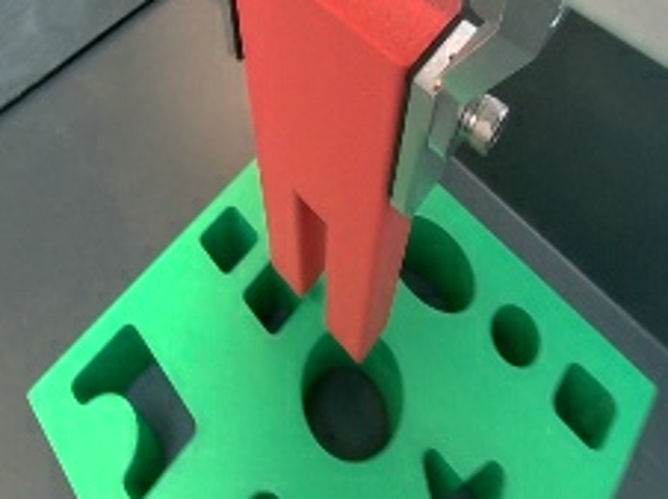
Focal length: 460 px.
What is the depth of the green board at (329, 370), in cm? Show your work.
Real size ≈ 30.8 cm
Edges: (51, 370), (636, 370)
Size in pixels = 636 - 51 = 585 px
Depth = focal length × real size / size in pixels = 460 × 30.8 / 585 = 24.2 cm
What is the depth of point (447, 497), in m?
0.26
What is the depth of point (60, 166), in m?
0.36
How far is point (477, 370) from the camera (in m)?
0.24
